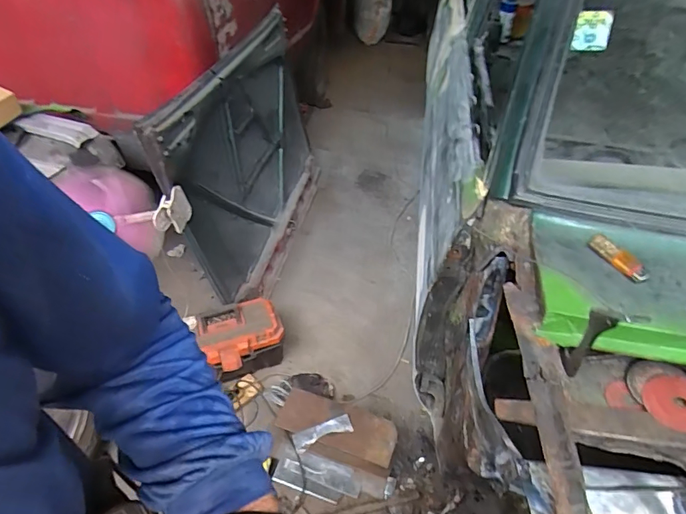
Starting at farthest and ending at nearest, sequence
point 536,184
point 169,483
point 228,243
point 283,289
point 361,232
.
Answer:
point 361,232, point 283,289, point 228,243, point 536,184, point 169,483

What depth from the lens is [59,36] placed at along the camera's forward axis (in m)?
1.442

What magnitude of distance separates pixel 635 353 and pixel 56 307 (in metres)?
0.589

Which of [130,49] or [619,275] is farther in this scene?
[130,49]

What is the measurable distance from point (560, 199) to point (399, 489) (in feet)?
3.453

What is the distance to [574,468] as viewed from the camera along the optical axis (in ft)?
1.458

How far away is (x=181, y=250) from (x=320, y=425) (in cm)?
113.1

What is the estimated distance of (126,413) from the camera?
34.0 cm

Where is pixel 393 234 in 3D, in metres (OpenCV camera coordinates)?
(0.255, -0.116, 2.255)

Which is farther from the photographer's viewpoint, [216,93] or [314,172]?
[314,172]

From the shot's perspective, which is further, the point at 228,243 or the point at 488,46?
the point at 488,46

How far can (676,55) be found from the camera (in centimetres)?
64.6

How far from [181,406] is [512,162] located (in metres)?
0.587

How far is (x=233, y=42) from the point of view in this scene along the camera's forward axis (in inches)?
62.41

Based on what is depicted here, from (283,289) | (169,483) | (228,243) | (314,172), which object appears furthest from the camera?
(314,172)

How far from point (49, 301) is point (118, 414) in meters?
0.125

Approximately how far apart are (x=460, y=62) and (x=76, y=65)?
4.181ft

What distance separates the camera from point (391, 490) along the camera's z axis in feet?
4.341

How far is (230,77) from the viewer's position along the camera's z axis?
1567mm

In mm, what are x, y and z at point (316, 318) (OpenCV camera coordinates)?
(-115, 262, 1886)

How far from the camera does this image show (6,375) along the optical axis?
218mm

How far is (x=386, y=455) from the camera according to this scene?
1.162 meters

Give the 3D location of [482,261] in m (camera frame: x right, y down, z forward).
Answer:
(0.214, 0.008, 0.680)
